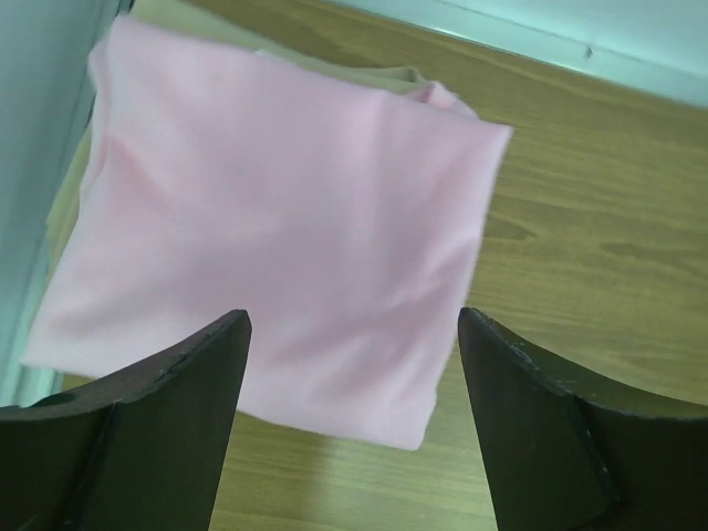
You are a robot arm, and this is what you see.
How far are the pincers' tips from the folded light pink t-shirt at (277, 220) (meters)? Tell me briefly.
About 0.12 metres.
